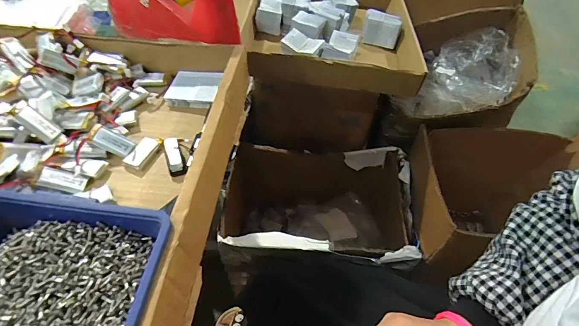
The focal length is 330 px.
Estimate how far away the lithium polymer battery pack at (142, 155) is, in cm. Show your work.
Edges: (159, 138), (133, 168)
Real span ≈ 4.0 cm
Apparent span = √((159 − 133)² + (168 − 138)²) = 40 px
Depth = focal length × real span ÷ apparent span = 330 × 4.0 ÷ 40 = 33.0 cm
